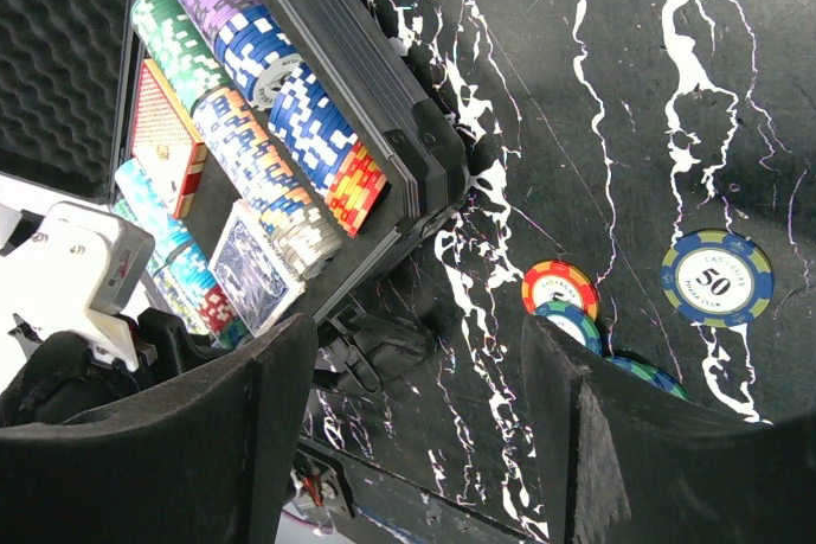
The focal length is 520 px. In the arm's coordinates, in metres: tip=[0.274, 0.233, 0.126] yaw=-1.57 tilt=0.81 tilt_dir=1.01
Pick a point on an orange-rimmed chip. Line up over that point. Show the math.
Orange-rimmed chip: pixel (559, 288)
Going straight down, the gripper lands at: (590, 217)
Error right in the picture ~ -0.009 m
Error up in the picture ~ -0.038 m
Picture right, in the arm's axes = (cos(yaw), sin(yaw)) = (cos(-1.57), sin(-1.57)) = (0.001, -1.000)
Picture up, in the arm's axes = (-sin(yaw), cos(yaw)) = (1.000, 0.001)
Move = error right * picture right + error up * picture up = -0.009 * (0.001, -1.000) + (-0.038) * (1.000, 0.001) = (-0.038, 0.009) m
Target = tip + move = (0.274, 0.233) + (-0.038, 0.009) = (0.236, 0.242) m
Length of the move = sqrt((-0.038)**2 + 0.009**2) = 0.039 m
Already lined up (within 0.02 m)? 0.039 >= 0.02, so no
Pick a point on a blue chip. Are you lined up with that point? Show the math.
Blue chip: pixel (717, 279)
Going straight down, the gripper lands at: (590, 217)
Error right in the picture ~ 0.055 m
Error up in the picture ~ -0.010 m
Picture right, in the arm's axes = (cos(yaw), sin(yaw)) = (cos(-1.57), sin(-1.57)) = (0.001, -1.000)
Picture up, in the arm's axes = (-sin(yaw), cos(yaw)) = (1.000, 0.001)
Move = error right * picture right + error up * picture up = 0.055 * (0.001, -1.000) + (-0.010) * (1.000, 0.001) = (-0.010, -0.055) m
Target = tip + move = (0.274, 0.233) + (-0.010, -0.055) = (0.264, 0.178) m
Length of the move = sqrt((-0.010)**2 + (-0.055)**2) = 0.056 m
Lined up (within 0.02 m)? 0.056 >= 0.02, so no
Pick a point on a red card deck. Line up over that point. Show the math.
Red card deck: pixel (164, 135)
Going straight down, the gripper lands at: (590, 217)
Error right in the picture ~ -0.263 m
Error up in the picture ~ 0.007 m
Picture right, in the arm's axes = (cos(yaw), sin(yaw)) = (cos(-1.57), sin(-1.57)) = (0.001, -1.000)
Picture up, in the arm's axes = (-sin(yaw), cos(yaw)) = (1.000, 0.001)
Move = error right * picture right + error up * picture up = -0.263 * (0.001, -1.000) + 0.007 * (1.000, 0.001) = (0.007, 0.263) m
Target = tip + move = (0.274, 0.233) + (0.007, 0.263) = (0.281, 0.496) m
Length of the move = sqrt(0.007**2 + 0.263**2) = 0.263 m
Already lined up (within 0.02 m)? 0.263 >= 0.02, so no
